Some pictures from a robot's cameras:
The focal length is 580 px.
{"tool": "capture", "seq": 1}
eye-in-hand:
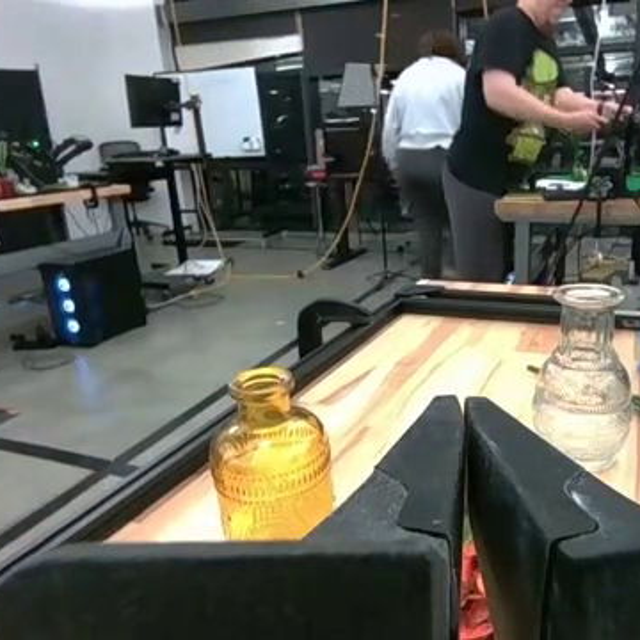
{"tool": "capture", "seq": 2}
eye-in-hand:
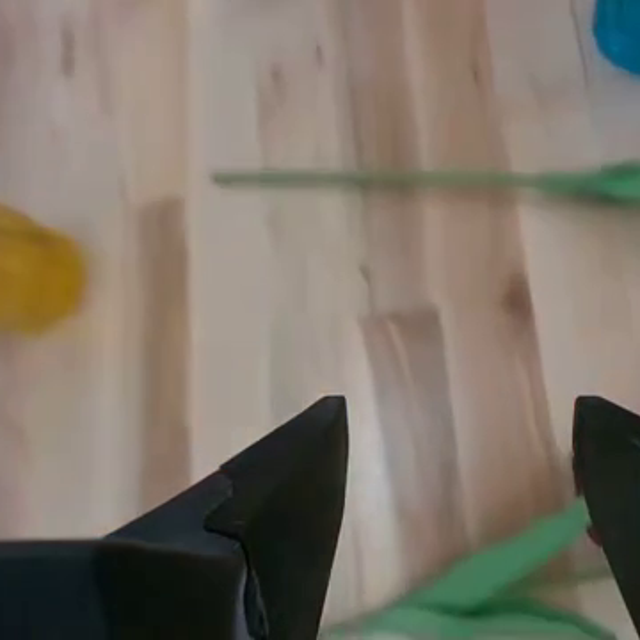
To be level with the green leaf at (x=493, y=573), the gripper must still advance 98 millimetres.
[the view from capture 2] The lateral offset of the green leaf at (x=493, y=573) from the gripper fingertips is 26 millimetres to the right.
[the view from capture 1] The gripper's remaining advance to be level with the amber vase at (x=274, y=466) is 154 millimetres.
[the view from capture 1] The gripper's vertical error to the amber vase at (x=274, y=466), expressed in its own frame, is 112 millimetres down.
